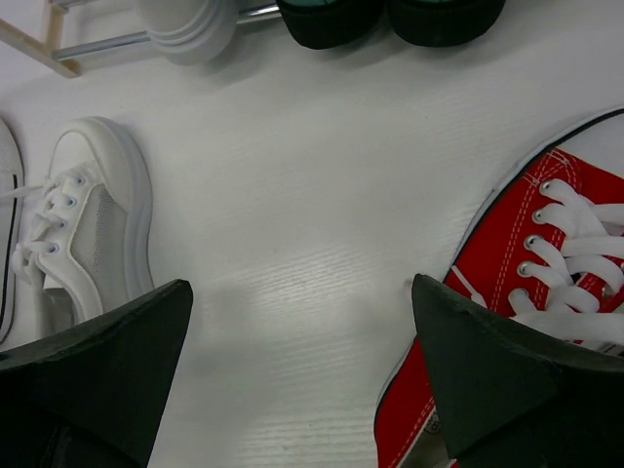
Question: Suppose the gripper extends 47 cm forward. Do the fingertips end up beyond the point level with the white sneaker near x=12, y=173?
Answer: Yep

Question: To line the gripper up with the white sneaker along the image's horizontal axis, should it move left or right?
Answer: Left

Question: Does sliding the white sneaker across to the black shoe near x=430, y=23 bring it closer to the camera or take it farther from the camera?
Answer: Closer

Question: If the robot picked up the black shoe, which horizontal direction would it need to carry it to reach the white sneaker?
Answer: Left

